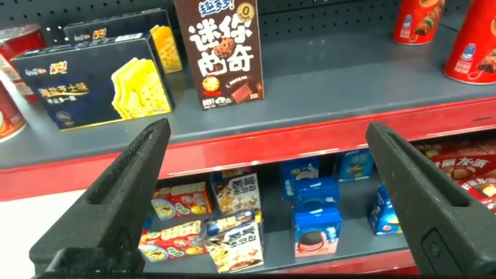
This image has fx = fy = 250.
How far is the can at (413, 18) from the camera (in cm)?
39.4
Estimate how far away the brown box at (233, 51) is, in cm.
29.5
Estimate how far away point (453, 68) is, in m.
0.335
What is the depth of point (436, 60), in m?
0.382
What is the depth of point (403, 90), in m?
0.331
